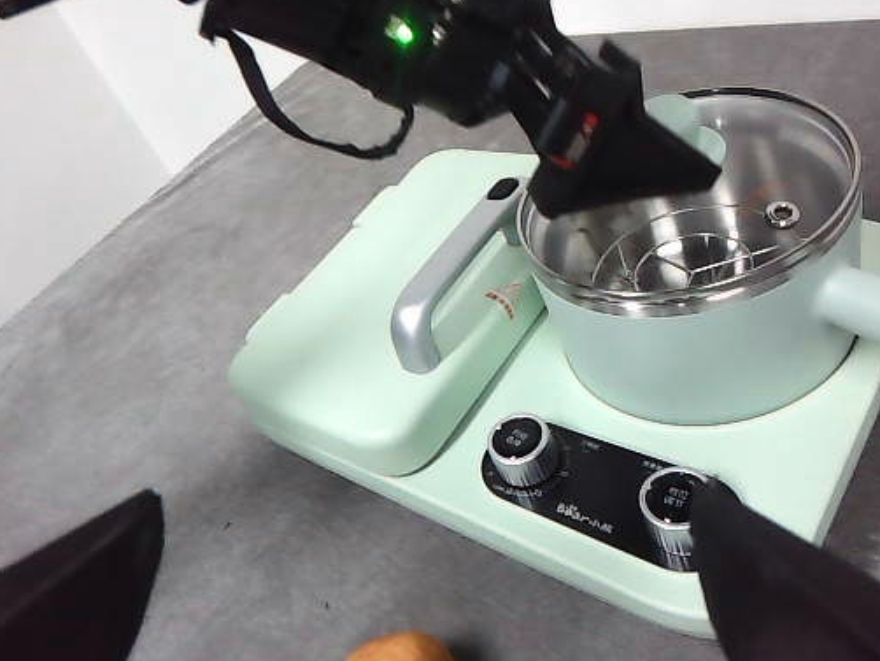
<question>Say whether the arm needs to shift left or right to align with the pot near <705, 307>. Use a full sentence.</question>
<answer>For alignment with the pot near <705, 307>, the direction of travel is right.</answer>
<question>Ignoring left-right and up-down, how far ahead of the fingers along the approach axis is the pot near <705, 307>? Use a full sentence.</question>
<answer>In the pointing direction, the distance still to close between the jaws and the pot near <705, 307> is 0.212 metres.</answer>
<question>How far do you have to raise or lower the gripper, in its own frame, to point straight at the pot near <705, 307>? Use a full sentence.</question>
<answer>The gripper's vertical error to the pot near <705, 307>, expressed in its own frame, is 0.043 metres down.</answer>
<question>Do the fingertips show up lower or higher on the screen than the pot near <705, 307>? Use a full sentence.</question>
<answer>The fingertips are lower in the image.</answer>
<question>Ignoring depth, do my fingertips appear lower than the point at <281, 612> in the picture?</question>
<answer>No.</answer>
